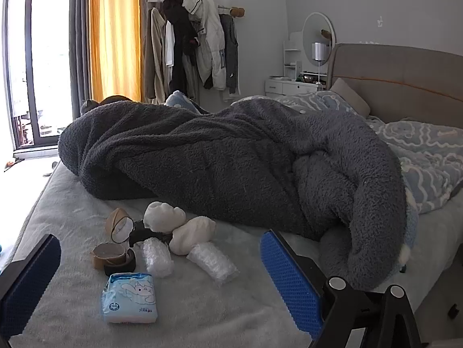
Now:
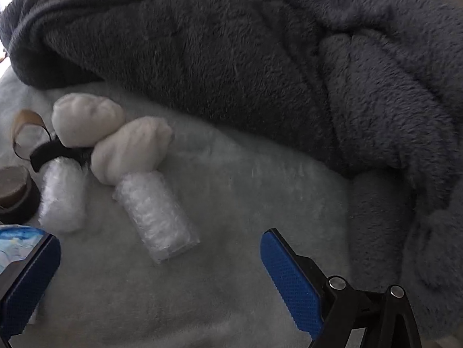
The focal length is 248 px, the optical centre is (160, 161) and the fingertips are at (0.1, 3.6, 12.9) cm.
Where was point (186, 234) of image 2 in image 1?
[234, 266]
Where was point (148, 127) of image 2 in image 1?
[205, 220]
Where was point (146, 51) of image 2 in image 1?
[190, 179]
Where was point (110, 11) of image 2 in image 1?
[165, 151]
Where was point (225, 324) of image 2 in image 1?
[262, 311]
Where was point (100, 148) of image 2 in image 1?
[177, 232]
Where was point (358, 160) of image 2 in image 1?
[318, 225]
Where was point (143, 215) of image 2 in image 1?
[210, 261]
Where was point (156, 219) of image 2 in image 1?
[218, 261]
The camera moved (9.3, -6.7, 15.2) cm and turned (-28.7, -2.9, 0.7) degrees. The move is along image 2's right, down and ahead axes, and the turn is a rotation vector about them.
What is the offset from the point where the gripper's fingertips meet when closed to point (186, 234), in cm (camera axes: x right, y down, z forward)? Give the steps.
Same point in image 1: (234, 266)
Lens distortion: too large to triangulate
Depth: about 15.6 cm
Right of the camera = (x - centre x) * depth / focal length = (186 - 160) * 15.6 / 248 = 1.6 cm
Down from the camera = (y - centre y) * depth / focal length = (234 - 161) * 15.6 / 248 = 4.6 cm
From the fingertips = (right, down, depth) - fingertips = (1.6, 4.6, 15.6) - (0.1, 3.6, 12.9) = (1.5, 1.0, 2.7) cm
Between the fingers? no
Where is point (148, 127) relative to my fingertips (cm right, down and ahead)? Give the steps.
Same point in image 1: (205, 220)
Lens distortion: small
Corrected for the turn = (205, 220) rotated by (28.7, 2.9, -0.7) degrees = (219, 92)
Shift in x = 219 - 148 = 71 px
Pixels from centre = 219 - 160 = 59 px
Depth = (focal length * move right - pixels from centre * move ahead) / shift = (248 * 9.3 - 59 * 15.2) / 71 = (2306.4 - 896.8) / 71 = 1409.6 / 71 = 19.9 cm
Right of the camera = (x - centre x) * depth / focal length = (148 - 160) * 19.9 / 248 = -1.0 cm
Down from the camera = (y - centre y) * depth / focal length = (127 - 161) * 19.9 / 248 = -2.7 cm
From the fingertips = (right, down, depth) - fingertips = (-1.0, -2.7, 19.9) - (0.1, 3.6, 12.9) = (-1.1, -6.3, 7.0) cm
Between the fingers? no
